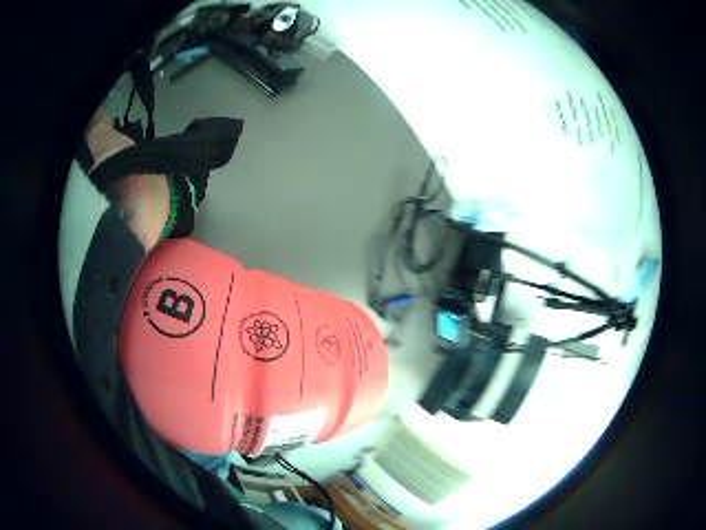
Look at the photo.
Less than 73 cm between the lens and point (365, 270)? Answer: Yes
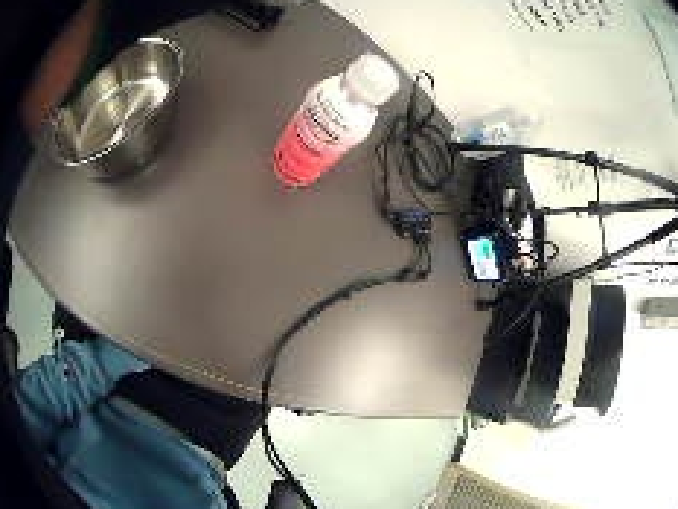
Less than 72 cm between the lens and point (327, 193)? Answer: Yes
